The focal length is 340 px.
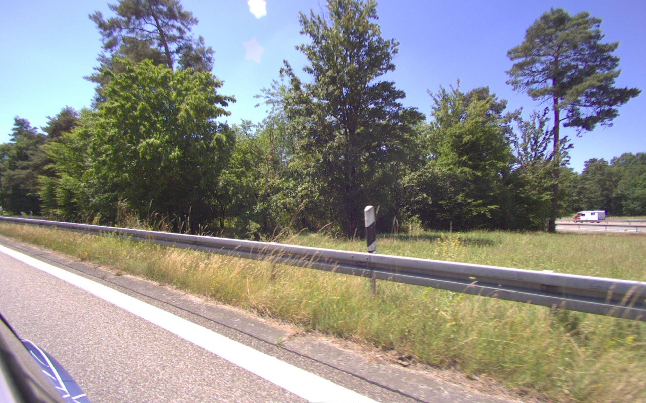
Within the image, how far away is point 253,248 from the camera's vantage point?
1124 cm

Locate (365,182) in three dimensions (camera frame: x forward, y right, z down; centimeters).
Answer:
(1402, 197, -72)

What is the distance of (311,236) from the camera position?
1769 cm

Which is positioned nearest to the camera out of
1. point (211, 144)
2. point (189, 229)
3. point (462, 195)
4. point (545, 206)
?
point (211, 144)

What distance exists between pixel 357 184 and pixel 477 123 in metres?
9.37

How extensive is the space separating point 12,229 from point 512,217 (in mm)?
27441

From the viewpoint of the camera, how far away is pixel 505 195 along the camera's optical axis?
19768mm

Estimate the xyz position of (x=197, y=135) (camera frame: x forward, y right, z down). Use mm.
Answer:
(14802, -5305, -2804)

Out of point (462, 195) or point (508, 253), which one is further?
point (462, 195)

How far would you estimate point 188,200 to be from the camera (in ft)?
44.3

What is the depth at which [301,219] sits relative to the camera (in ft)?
60.5

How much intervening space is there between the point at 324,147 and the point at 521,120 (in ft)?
67.1

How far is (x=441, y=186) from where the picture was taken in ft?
76.1

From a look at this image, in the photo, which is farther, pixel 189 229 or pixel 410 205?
pixel 410 205

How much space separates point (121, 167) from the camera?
45.0ft

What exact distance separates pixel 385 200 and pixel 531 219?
1270 centimetres

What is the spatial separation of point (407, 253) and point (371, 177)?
5.14m

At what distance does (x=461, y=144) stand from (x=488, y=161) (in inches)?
80.4

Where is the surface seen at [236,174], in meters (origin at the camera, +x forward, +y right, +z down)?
(16.84, -4.10, -1.25)

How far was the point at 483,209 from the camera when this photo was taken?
1984 centimetres

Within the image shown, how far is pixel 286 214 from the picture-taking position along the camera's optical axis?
12228mm

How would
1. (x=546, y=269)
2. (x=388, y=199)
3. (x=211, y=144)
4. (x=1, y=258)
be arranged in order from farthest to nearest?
(x=388, y=199), (x=211, y=144), (x=1, y=258), (x=546, y=269)

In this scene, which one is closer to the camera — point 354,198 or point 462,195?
point 354,198
